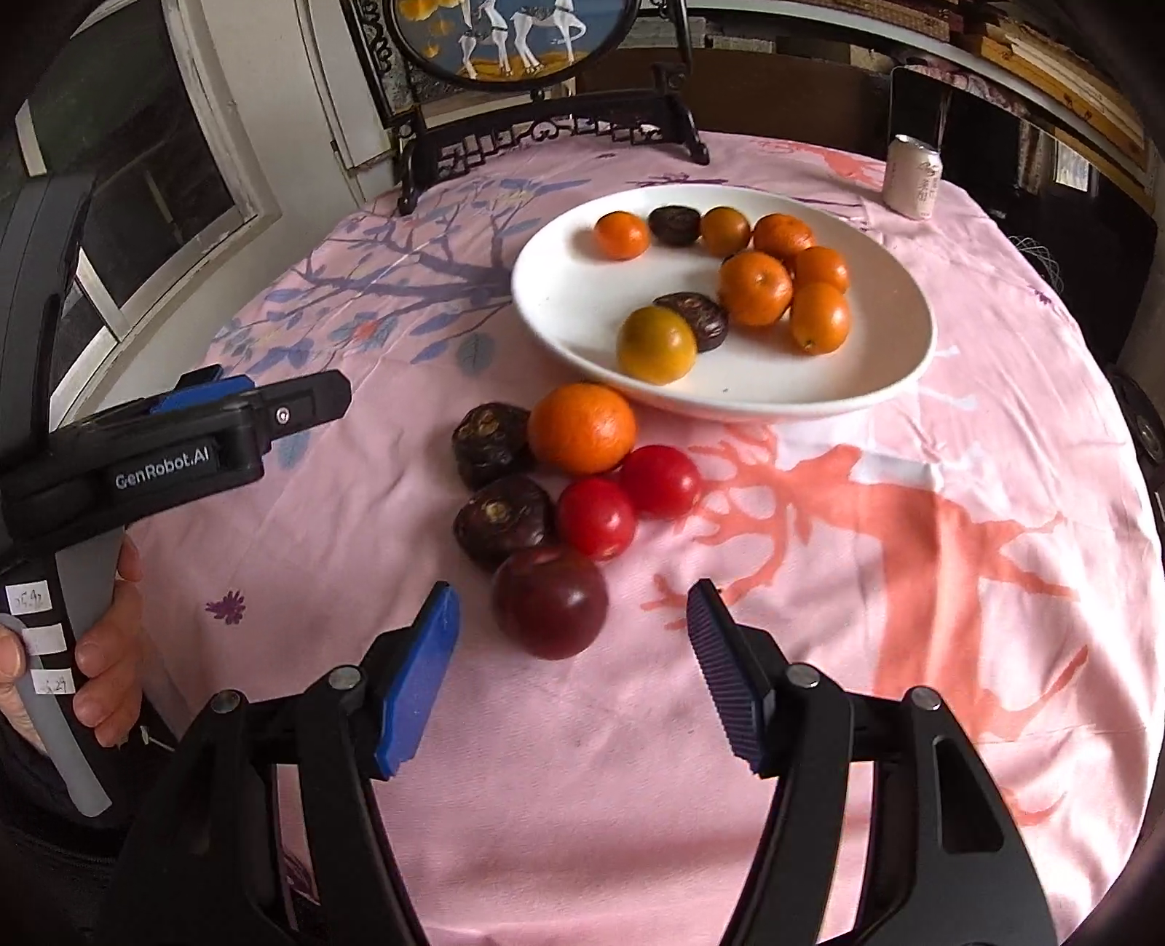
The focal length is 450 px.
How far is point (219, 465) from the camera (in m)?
0.086
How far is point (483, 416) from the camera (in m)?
0.200
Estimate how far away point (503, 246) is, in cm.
33.7
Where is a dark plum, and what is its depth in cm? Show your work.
Position in the image: (550, 601)
Opposite edges: (503, 563), (598, 635)
Span in the image = √((598 - 503)² + (635 - 563)²) = 119 px
Physical span ≈ 3.9 cm
Depth = focal length · physical span / span in the image = 450 · 3.9 / 119 = 14.7 cm
